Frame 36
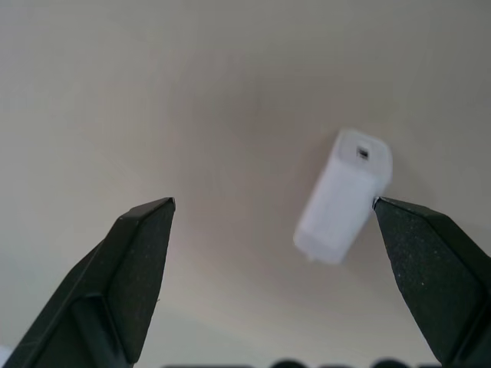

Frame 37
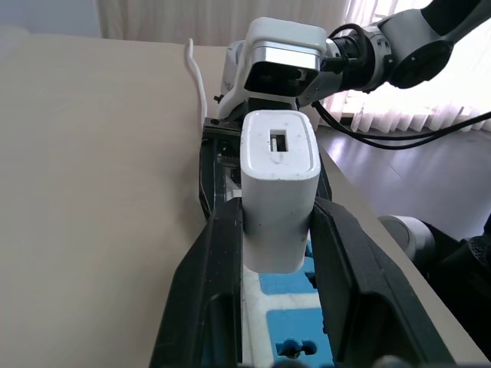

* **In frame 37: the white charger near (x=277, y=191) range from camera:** 86 mm
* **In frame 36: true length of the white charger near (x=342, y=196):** 56 mm
